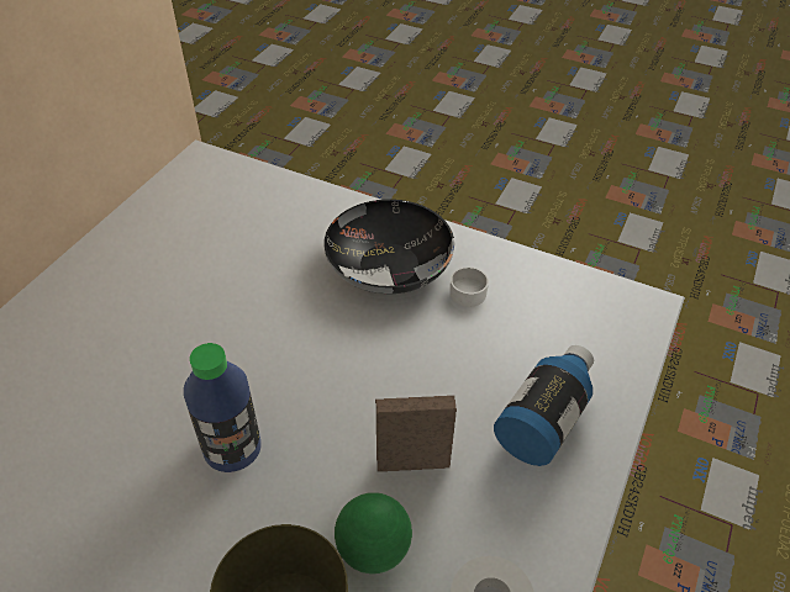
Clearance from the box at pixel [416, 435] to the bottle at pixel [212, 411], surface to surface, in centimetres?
11.5 cm
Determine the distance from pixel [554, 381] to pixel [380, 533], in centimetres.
22.8 cm
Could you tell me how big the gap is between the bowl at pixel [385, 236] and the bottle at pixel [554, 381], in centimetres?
16.0 cm
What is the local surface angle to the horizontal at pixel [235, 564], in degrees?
84 deg
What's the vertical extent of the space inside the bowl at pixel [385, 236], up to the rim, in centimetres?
3.7 cm
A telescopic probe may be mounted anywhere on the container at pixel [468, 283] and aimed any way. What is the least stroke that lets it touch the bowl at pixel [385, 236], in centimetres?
1.0 cm
